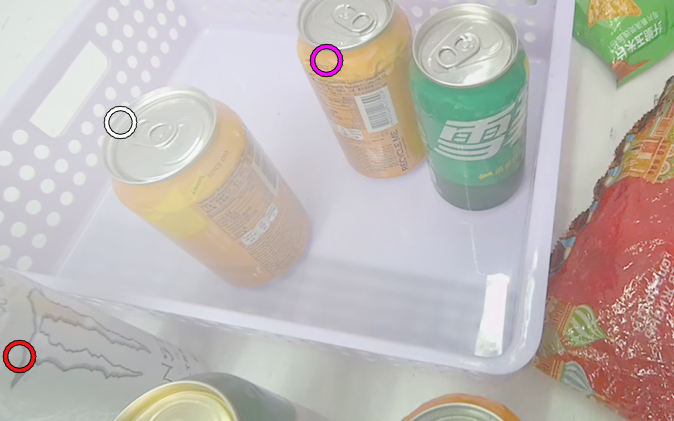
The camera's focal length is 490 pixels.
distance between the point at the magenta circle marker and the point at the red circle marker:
17 cm
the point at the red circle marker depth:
21 cm
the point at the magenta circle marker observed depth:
26 cm
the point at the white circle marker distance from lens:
27 cm
